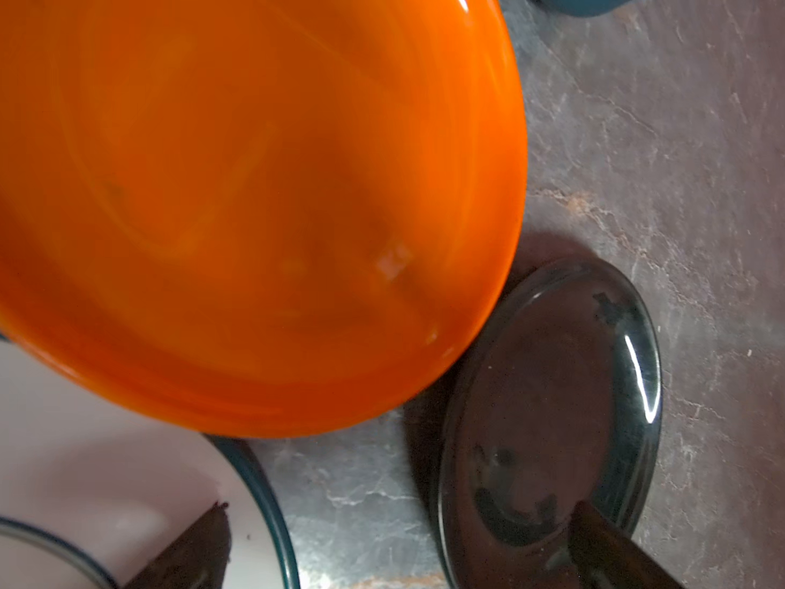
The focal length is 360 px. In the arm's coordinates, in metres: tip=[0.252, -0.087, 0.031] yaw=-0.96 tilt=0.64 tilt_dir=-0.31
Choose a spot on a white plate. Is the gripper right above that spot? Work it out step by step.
White plate: pixel (8, 445)
Where the gripper would land: (349, 475)
Offset right in the image ≈ -0.078 m
Offset up in the image ≈ 0.028 m
Image right, in the arm's axes = (cos(yaw), sin(yaw)) = (cos(-0.96), sin(-0.96)) = (0.574, -0.819)
Image up, in the arm's axes = (-sin(yaw), cos(yaw)) = (0.819, 0.574)
Move = offset right × image right + offset up × image up = -0.078 × (0.574, -0.819) + 0.028 × (0.819, 0.574) = (-0.022, 0.080) m
New position = tip + move = (0.252, -0.087) + (-0.022, 0.080) = (0.230, -0.007) m
Length of the move = √((-0.022)² + 0.080²) = 0.083 m
Lined up (within 0.02 m)? 0.083 ≥ 0.02, so no
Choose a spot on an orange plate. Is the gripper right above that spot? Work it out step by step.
Orange plate: pixel (212, 193)
Where the gripper would land: (349, 475)
Offset right in the image ≈ -0.037 m
Offset up in the image ≈ 0.080 m
Image right, in the arm's axes = (cos(yaw), sin(yaw)) = (cos(-0.96), sin(-0.96)) = (0.574, -0.819)
Image up, in the arm's axes = (-sin(yaw), cos(yaw)) = (0.819, 0.574)
Move = offset right × image right + offset up × image up = -0.037 × (0.574, -0.819) + 0.080 × (0.819, 0.574) = (0.044, 0.076) m
New position = tip + move = (0.252, -0.087) + (0.044, 0.076) = (0.296, -0.011) m
Length of the move = √(0.044² + 0.076²) = 0.088 m
Lined up (within 0.02 m)? 0.088 ≥ 0.02, so no
